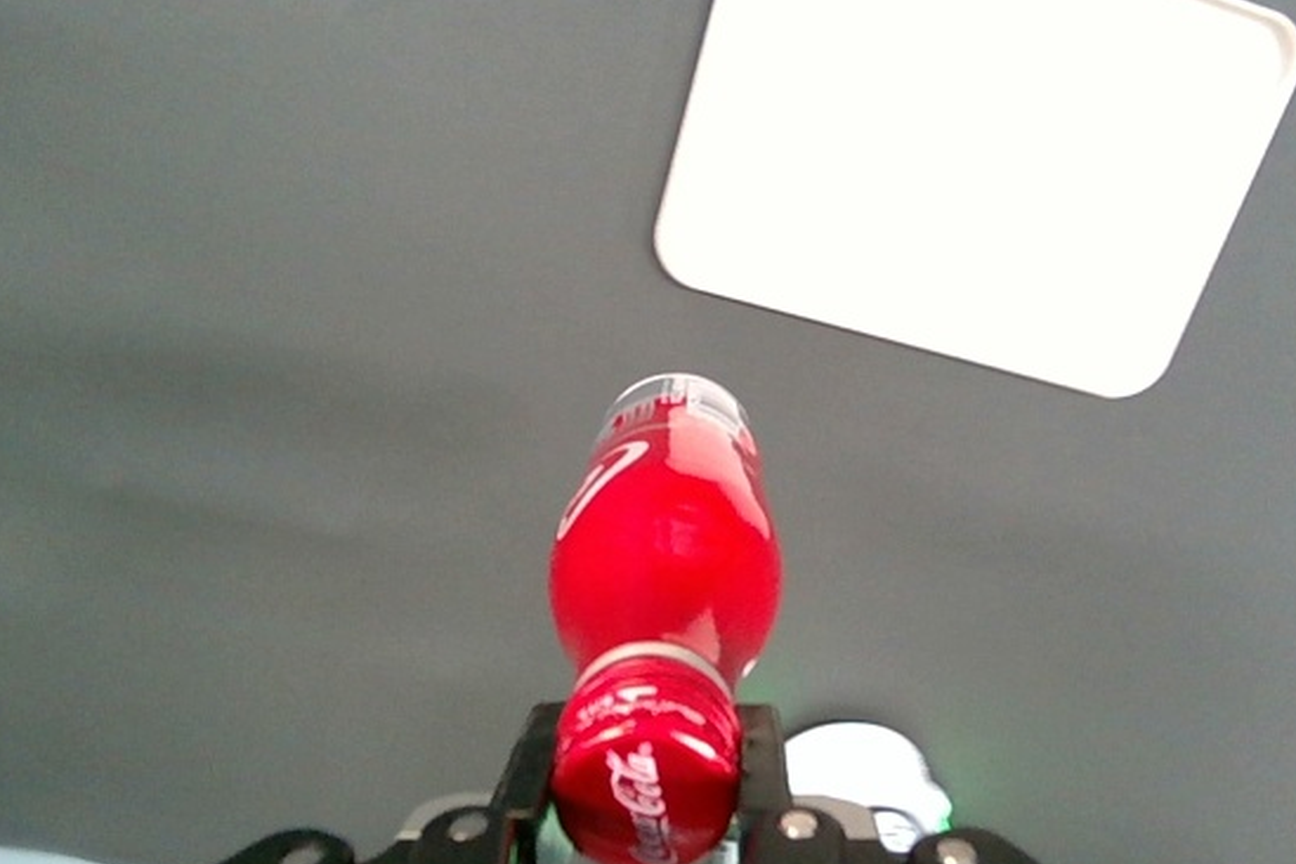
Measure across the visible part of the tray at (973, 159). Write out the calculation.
Actual span ~ 38.9 cm
Opposite edges: (698, 58), (1242, 201)
Span in the image = sqrt((1242 - 698)**2 + (201 - 58)**2) = 562 px
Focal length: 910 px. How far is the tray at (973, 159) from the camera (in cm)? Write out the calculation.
Depth = focal length * actual span / span in the image = 910 * 38.9 / 562 = 63.0 cm
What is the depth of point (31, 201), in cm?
56.6
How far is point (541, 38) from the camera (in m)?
0.56
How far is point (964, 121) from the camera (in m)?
0.59
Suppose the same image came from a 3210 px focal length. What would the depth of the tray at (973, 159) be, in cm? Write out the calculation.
Depth = focal length * actual span / span in the image = 3210 * 38.9 / 562 = 222.2 cm
